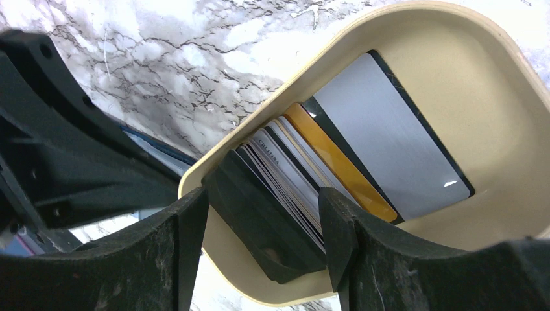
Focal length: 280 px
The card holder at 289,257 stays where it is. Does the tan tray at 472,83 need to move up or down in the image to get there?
down
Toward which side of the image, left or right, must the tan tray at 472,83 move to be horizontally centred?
left
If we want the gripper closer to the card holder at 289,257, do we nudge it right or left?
right
